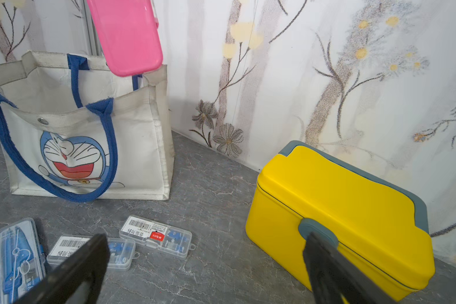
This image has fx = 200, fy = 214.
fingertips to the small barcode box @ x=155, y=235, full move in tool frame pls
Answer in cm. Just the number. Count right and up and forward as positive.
[-9, -21, 17]
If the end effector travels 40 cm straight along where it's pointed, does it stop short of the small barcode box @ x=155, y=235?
no
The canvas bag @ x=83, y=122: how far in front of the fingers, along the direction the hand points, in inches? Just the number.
7
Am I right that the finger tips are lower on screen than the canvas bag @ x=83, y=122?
yes
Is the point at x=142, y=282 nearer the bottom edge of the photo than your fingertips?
yes
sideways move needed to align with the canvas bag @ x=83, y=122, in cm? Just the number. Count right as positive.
-17
